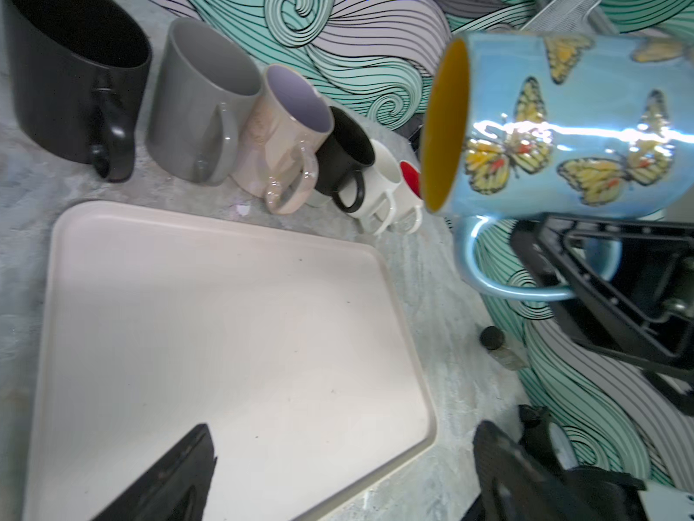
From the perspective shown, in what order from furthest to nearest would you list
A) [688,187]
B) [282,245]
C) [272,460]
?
[282,245]
[272,460]
[688,187]

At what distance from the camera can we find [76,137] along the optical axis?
0.767ft

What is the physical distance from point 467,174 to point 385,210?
323 mm

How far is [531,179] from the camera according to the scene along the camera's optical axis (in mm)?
136

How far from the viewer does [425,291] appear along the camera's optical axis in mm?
537

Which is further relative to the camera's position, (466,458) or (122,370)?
(466,458)

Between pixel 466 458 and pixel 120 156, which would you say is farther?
pixel 466 458

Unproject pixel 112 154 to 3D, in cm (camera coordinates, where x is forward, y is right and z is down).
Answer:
(22.0, -17.8, -7.6)

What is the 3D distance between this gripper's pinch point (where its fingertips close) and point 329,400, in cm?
23.1

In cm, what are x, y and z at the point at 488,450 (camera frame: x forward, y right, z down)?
(8.4, 4.1, 5.2)

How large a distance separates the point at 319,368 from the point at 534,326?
0.586 metres

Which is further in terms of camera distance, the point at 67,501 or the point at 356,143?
the point at 356,143

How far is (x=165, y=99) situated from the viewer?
0.836ft

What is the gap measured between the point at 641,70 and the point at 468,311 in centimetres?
53.2

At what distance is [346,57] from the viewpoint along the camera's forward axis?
61.9 cm

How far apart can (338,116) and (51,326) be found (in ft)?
1.177

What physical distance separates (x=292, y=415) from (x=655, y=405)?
0.693m

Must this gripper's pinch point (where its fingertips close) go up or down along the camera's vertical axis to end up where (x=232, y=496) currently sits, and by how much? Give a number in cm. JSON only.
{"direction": "down", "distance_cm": 11.5}

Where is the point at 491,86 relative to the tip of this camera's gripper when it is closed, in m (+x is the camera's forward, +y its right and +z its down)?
(0.033, 0.063, -0.122)

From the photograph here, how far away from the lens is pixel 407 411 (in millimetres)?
372

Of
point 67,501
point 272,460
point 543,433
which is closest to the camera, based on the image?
point 67,501

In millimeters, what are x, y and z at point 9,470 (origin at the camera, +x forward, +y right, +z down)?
(158, -189, 110)

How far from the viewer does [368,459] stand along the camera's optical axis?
0.306 m

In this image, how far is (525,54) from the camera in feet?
0.424

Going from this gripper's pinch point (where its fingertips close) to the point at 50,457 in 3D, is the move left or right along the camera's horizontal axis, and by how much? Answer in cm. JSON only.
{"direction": "left", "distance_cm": 17.5}

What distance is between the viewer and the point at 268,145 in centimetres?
31.1

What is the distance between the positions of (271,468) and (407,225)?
0.401 metres
